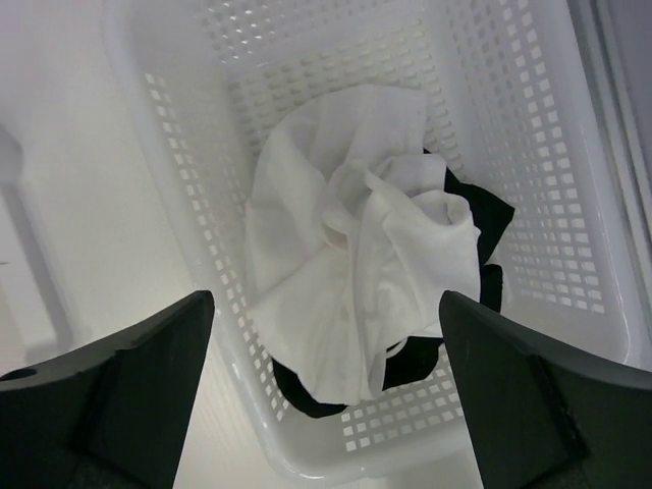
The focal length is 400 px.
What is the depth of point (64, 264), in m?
0.35
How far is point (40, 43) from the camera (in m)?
0.32
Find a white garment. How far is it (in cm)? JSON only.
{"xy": [359, 239], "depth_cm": 23.3}
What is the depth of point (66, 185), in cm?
33.7
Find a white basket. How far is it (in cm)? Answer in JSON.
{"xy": [211, 71], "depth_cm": 30.5}
